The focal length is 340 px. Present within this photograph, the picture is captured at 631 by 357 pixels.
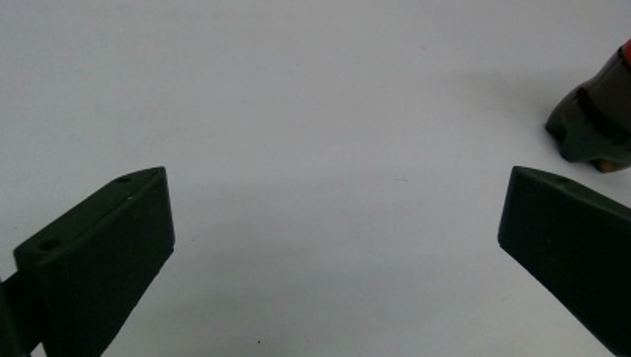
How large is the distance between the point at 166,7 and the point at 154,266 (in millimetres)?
233

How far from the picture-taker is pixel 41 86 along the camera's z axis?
190 millimetres

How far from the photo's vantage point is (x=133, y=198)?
0.247 ft

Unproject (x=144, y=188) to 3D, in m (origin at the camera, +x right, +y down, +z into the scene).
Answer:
(-0.040, 0.002, 0.080)

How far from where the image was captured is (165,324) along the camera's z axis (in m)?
0.140

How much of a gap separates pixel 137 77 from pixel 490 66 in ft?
0.896

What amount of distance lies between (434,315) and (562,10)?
396 millimetres

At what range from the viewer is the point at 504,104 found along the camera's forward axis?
26.3 cm

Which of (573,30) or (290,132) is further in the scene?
(573,30)

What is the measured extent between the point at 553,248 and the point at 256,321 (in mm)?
115

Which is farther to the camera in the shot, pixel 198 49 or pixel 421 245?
pixel 198 49

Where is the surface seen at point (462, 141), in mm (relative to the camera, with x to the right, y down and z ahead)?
(100, -25, 231)

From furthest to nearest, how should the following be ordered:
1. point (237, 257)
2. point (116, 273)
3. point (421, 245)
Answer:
point (421, 245) > point (237, 257) > point (116, 273)

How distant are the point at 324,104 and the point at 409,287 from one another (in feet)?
0.409

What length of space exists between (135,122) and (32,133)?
0.161 ft

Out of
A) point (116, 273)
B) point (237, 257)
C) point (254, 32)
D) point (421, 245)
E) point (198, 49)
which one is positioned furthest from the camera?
point (254, 32)

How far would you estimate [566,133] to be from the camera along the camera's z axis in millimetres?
237

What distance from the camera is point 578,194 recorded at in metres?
0.075

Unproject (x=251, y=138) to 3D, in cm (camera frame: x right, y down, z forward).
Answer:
(-3.8, -2.3, 19.9)

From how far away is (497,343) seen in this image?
0.162 m

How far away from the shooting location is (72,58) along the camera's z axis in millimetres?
205

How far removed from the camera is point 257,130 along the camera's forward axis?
0.203 metres

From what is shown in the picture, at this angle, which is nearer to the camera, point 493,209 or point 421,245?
point 421,245
